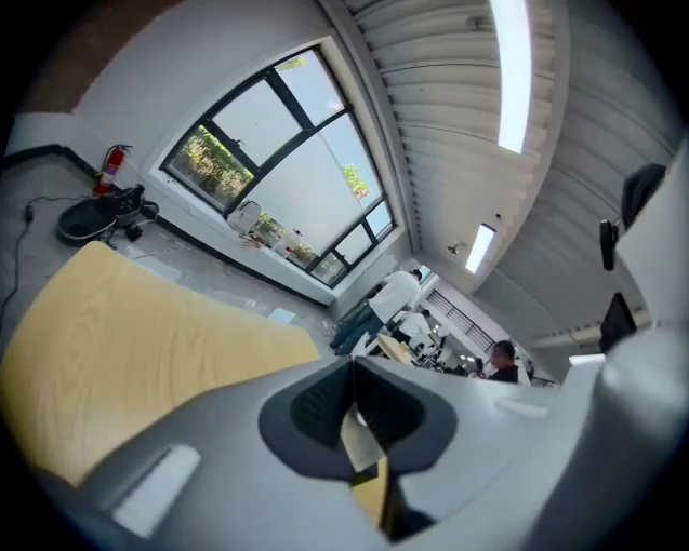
How far off is the point at [432, 243] from whoever took this picture? (Unit: m) Round it. Return JSON.
=> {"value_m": 3.6}
What is the distance between the camera and the point at [320, 139]? (Unit: m) Round it. Return JSON.
=> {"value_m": 1.8}
is the point at [301, 332] closer than 0.3 metres to the camera
Return JSON.
=> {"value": false}
The point at [259, 205] is how far from the camera? (Unit: m) Round it. Return JSON.
=> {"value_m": 1.8}
Please tell me the depth of the point at [248, 206] as seen from the camera. (Unit: m) Round it. Return JSON.
=> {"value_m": 1.7}
How far back from the lens is the point at [290, 327]? (Unit: m) Round it. Return JSON.
=> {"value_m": 0.5}
Is the point at [249, 280] out past 4.1 metres from the camera? Return JSON.
=> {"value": false}
